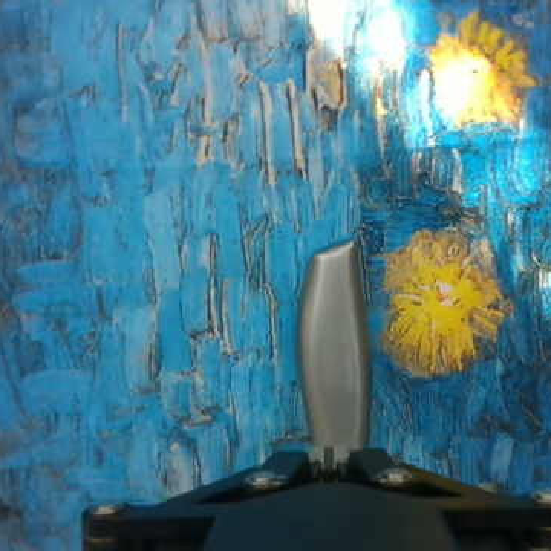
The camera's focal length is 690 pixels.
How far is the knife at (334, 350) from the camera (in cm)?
31.5
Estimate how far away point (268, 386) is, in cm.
32.2
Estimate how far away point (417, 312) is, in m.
0.319
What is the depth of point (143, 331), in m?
0.319
